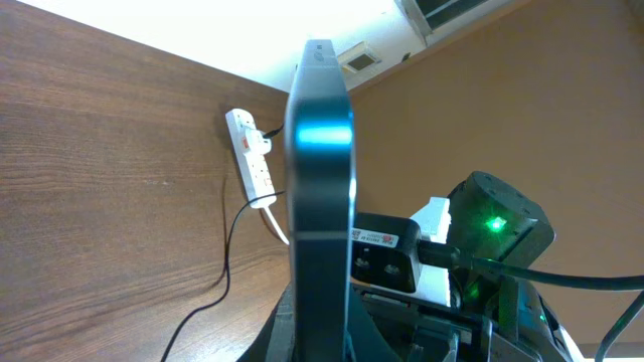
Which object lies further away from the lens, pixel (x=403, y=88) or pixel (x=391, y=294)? Probably pixel (x=403, y=88).
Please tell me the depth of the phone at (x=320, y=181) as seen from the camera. It's 0.050 meters away.
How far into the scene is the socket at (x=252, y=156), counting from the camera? Around 0.659 meters.
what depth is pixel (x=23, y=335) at It's roughly 0.318 meters from the lens.
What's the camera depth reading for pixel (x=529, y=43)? The camera is 0.814 meters from pixel (x=529, y=43).
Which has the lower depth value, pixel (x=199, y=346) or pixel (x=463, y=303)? Pixel (x=463, y=303) sits closer.
